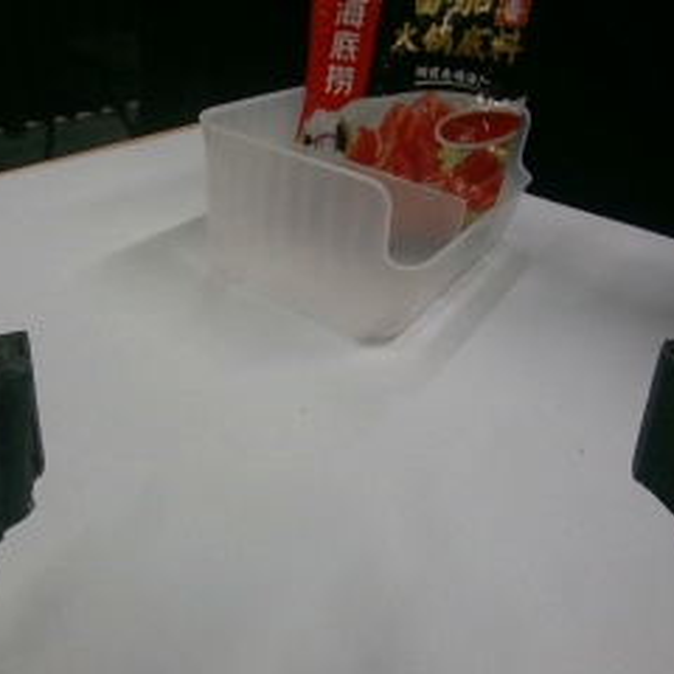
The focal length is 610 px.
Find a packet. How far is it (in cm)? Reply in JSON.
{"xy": [414, 82], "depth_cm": 38.2}
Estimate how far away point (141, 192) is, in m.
0.471
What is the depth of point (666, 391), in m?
0.085
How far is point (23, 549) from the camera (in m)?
0.209
